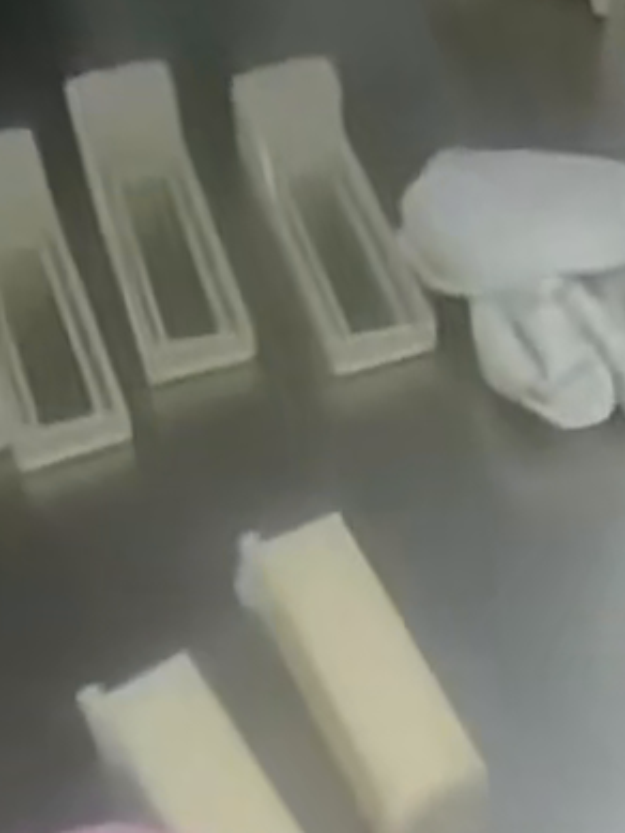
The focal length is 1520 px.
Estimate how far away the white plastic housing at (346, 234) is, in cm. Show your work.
Endpoints: (267, 64), (388, 363)
Physical size ~ 15.4 cm
Size in pixels = sqrt((388 - 267)**2 + (363 - 64)**2) = 323 px
Distance = focal length * physical size / size in pixels = 1520 * 15.4 / 323 = 72.5 cm
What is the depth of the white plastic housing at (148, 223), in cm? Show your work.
Endpoints: (113, 66), (208, 372)
Physical size ~ 15.2 cm
Size in pixels = sqrt((208 - 113)**2 + (372 - 66)**2) = 320 px
Distance = focal length * physical size / size in pixels = 1520 * 15.2 / 320 = 72.2 cm
